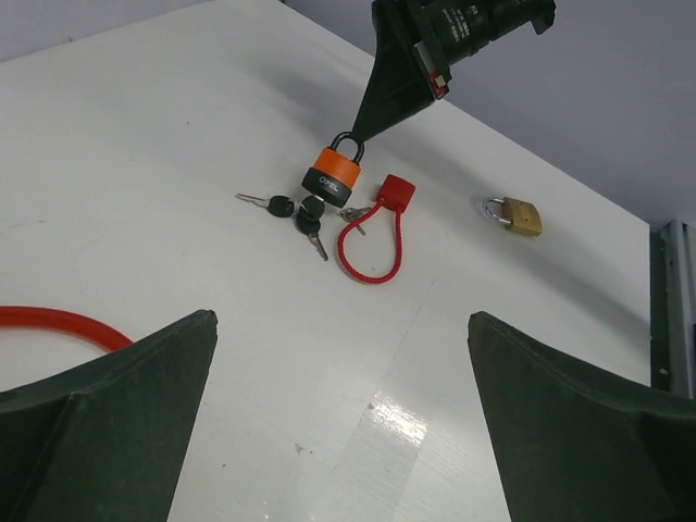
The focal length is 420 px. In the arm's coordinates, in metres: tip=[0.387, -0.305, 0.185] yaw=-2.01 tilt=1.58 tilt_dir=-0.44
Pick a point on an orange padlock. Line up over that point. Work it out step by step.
Orange padlock: pixel (330, 179)
Spot straight below the gripper: (265, 456)
Error right in the picture ≈ 0.021 m
Error up in the picture ≈ 0.228 m
Picture right, in the arm's axes = (cos(yaw), sin(yaw)) = (cos(-2.01), sin(-2.01)) = (-0.425, -0.905)
Picture up, in the arm's axes = (-sin(yaw), cos(yaw)) = (0.905, -0.425)
Move = error right × picture right + error up × picture up = 0.021 × (-0.425, -0.905) + 0.228 × (0.905, -0.425) = (0.197, -0.116) m
Goal = tip + move = (0.387, -0.305) + (0.197, -0.116) = (0.584, -0.421) m
Length of the move = √(0.197² + (-0.116)²) = 0.229 m
Lined up before moving (within 0.02 m)? 0.229 ≥ 0.02, so no
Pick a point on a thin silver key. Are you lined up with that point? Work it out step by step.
Thin silver key: pixel (312, 236)
Spot straight below the gripper: (265, 456)
Error right in the picture ≈ 0.017 m
Error up in the picture ≈ 0.190 m
Picture right, in the arm's axes = (cos(yaw), sin(yaw)) = (cos(-2.01), sin(-2.01)) = (-0.425, -0.905)
Picture up, in the arm's axes = (-sin(yaw), cos(yaw)) = (0.905, -0.425)
Move = error right × picture right + error up × picture up = 0.017 × (-0.425, -0.905) + 0.190 × (0.905, -0.425) = (0.165, -0.096) m
Goal = tip + move = (0.387, -0.305) + (0.165, -0.096) = (0.552, -0.401) m
Length of the move = √(0.165² + (-0.096)²) = 0.191 m
Lined up (within 0.02 m)? 0.191 ≥ 0.02, so no
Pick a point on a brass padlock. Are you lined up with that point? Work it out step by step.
Brass padlock: pixel (520, 218)
Spot straight below the gripper: (265, 456)
Error right in the picture ≈ 0.252 m
Error up in the picture ≈ 0.274 m
Picture right, in the arm's axes = (cos(yaw), sin(yaw)) = (cos(-2.01), sin(-2.01)) = (-0.425, -0.905)
Picture up, in the arm's axes = (-sin(yaw), cos(yaw)) = (0.905, -0.425)
Move = error right × picture right + error up × picture up = 0.252 × (-0.425, -0.905) + 0.274 × (0.905, -0.425) = (0.141, -0.345) m
Goal = tip + move = (0.387, -0.305) + (0.141, -0.345) = (0.528, -0.650) m
Length of the move = √(0.141² + (-0.345)²) = 0.373 m
Lined up (within 0.02 m)? 0.373 ≥ 0.02, so no
